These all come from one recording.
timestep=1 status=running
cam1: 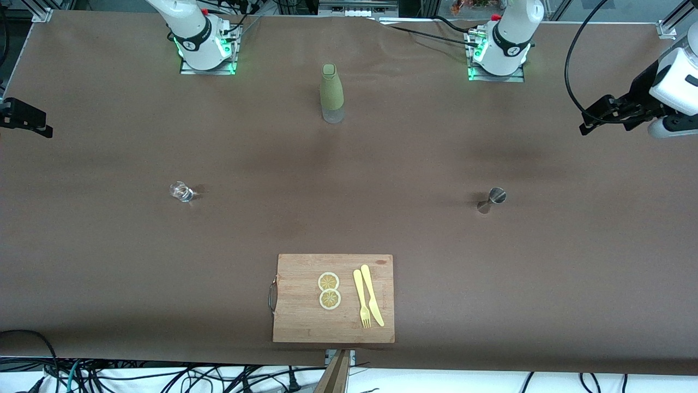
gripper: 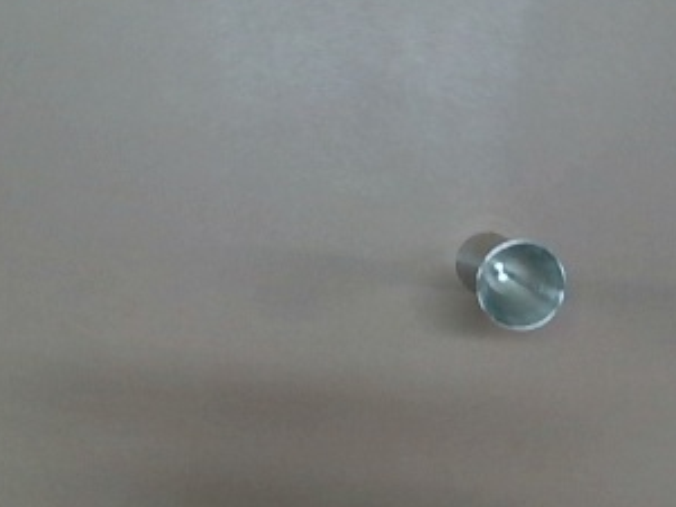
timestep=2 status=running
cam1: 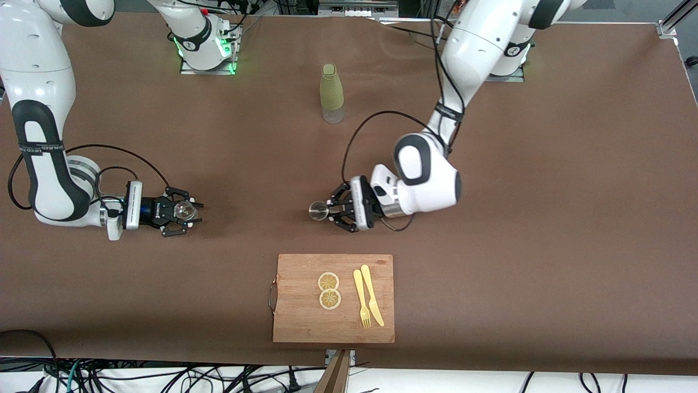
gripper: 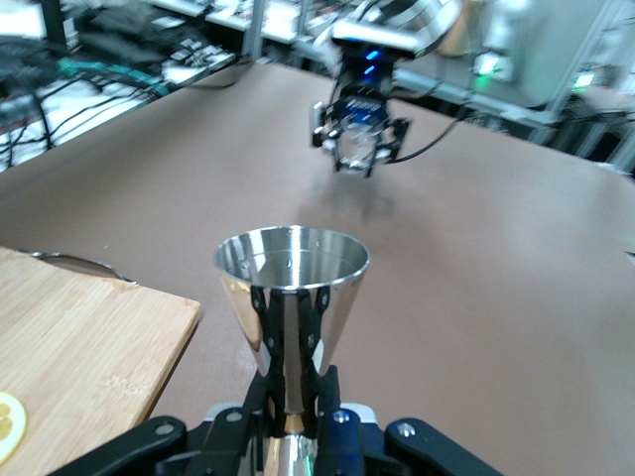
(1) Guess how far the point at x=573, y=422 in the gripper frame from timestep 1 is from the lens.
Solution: 0.576 m.
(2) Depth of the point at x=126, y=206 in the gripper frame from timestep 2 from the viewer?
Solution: 0.453 m.
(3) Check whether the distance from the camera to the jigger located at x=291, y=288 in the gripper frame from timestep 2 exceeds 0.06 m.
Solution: Yes.
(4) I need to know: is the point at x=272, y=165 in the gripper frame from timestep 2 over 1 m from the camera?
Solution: No.
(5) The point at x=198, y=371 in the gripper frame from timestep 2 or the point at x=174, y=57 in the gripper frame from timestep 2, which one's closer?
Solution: The point at x=198, y=371 in the gripper frame from timestep 2.
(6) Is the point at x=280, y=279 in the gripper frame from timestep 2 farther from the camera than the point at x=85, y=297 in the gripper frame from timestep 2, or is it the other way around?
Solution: The point at x=85, y=297 in the gripper frame from timestep 2.
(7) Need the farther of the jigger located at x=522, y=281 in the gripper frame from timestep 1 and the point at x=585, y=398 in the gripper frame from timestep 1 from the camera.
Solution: The point at x=585, y=398 in the gripper frame from timestep 1.
